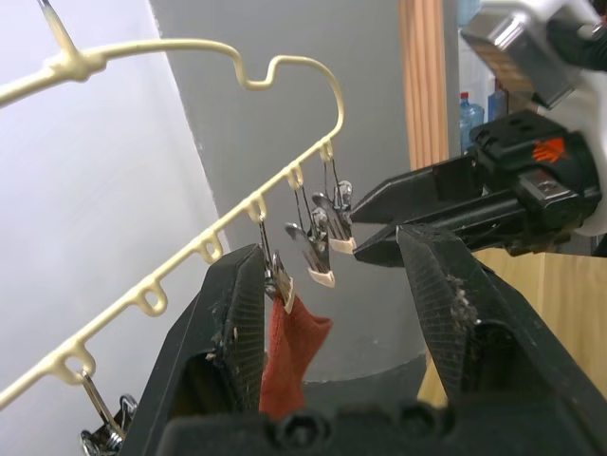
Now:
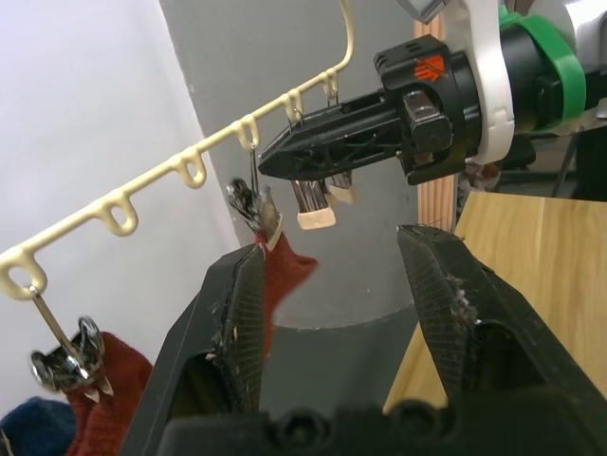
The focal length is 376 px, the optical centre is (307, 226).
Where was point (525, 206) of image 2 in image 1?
[526, 262]
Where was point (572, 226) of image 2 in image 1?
[574, 284]
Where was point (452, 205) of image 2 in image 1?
hidden
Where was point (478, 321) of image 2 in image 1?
on the gripper
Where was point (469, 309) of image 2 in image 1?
on the gripper
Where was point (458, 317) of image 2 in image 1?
on the gripper
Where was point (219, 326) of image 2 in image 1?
on the gripper
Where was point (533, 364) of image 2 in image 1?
on the gripper
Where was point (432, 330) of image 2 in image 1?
on the gripper
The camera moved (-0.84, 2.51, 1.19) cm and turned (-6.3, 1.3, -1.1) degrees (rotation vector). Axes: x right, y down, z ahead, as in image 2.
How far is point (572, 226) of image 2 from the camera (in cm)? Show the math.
In image 1: (574, 284)
Lens distortion: small
Corrected for the turn = (574, 284) rotated by (6.3, -1.3, 1.1) degrees = (558, 247)
Disparity in y = 247 − 226 = 21 px
Pixels from centre = 247 − 226 = 21 px
Depth = (focal length × move down − pixels from centre × move ahead) / disparity = (376 × 2.51 − 21 × 1.19) / 21 = (943.76 − 24.99) / 21 = 918.77 / 21 = 43.8 cm
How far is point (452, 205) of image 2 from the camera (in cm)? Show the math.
In image 1: hidden, so can't triangulate
Estimated depth ≈ 48.2 cm
